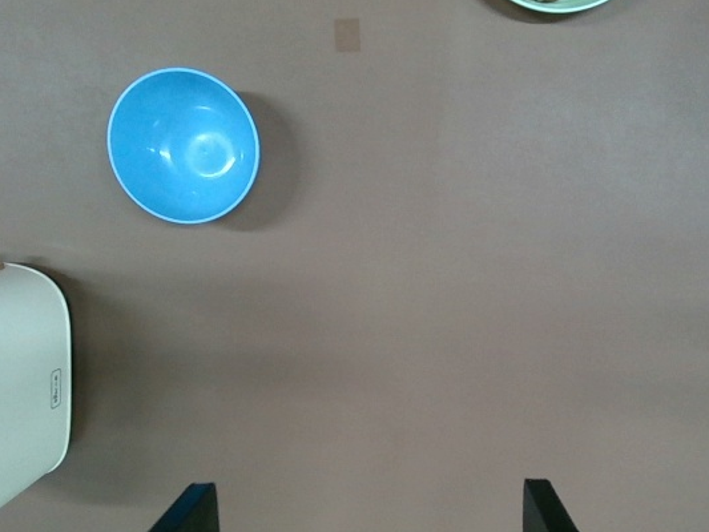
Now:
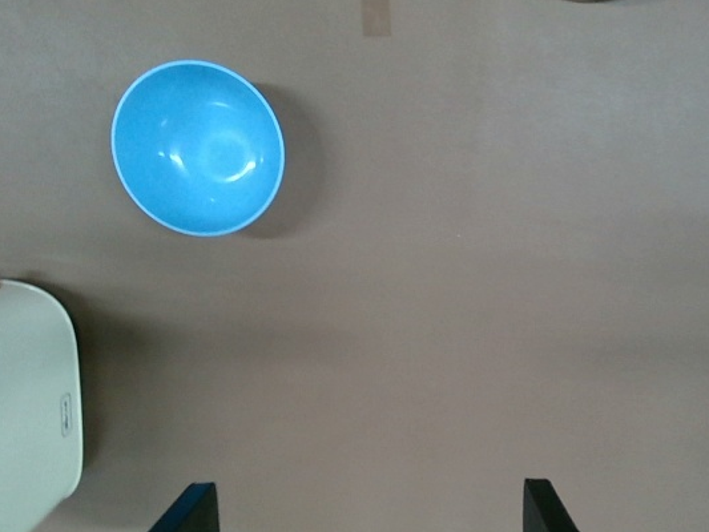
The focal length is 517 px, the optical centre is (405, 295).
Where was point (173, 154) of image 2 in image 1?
[163, 151]
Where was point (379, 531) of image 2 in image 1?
[347, 517]
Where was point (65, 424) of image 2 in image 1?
[55, 398]
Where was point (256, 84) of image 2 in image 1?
[238, 92]
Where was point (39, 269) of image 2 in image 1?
[40, 254]
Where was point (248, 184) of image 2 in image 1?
[227, 179]
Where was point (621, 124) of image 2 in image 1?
[572, 132]
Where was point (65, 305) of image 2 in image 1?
[61, 287]
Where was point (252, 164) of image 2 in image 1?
[232, 162]
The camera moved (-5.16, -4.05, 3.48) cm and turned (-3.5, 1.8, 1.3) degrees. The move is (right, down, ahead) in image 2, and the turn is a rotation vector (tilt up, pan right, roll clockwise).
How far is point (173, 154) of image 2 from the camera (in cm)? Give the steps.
Same point in image 1: (163, 151)
Lens distortion: small
Without the rotation = (163, 151) rotated by (3.5, -1.8, -1.3) degrees = (134, 120)
Disparity in x = 134 - 173 = -39 px
Pixels from centre = 134 - 405 = -271 px
Depth = (focal length * move right - pixels from centre * move ahead) / disparity = (517 * (-5.16) - (-271) * 3.48) / (-39) = (-2667.72 - (-943.08)) / (-39) = -1724.64 / (-39) = 44.2 cm
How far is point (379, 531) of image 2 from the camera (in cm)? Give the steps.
Same point in image 1: (347, 517)
Lens distortion: small
Without the rotation = (347, 517) rotated by (3.5, -1.8, -1.3) degrees = (337, 483)
Disparity in y = 483 - 531 = -48 px
Pixels from centre = 483 - 295 = 188 px
Depth = (focal length * move down - pixels from centre * move ahead) / disparity = (517 * (-4.05) - 188 * 3.48) / (-48) = (-2093.85 - 654.24) / (-48) = -2748.09 / (-48) = 57.3 cm
